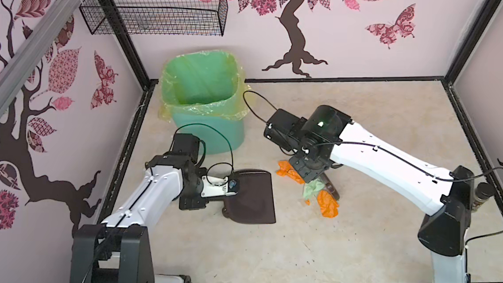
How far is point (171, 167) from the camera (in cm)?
61.5
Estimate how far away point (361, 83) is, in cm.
122.6
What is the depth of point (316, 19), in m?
1.090
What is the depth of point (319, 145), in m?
0.524
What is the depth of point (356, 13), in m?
1.073
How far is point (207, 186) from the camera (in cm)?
79.1
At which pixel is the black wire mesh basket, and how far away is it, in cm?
(167, 1), 96.4 cm
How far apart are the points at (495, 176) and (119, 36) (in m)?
1.307
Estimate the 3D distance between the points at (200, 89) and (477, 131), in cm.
96.9
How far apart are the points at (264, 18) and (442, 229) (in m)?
0.832
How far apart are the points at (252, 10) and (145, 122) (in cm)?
53.2
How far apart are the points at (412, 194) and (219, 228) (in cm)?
58.2
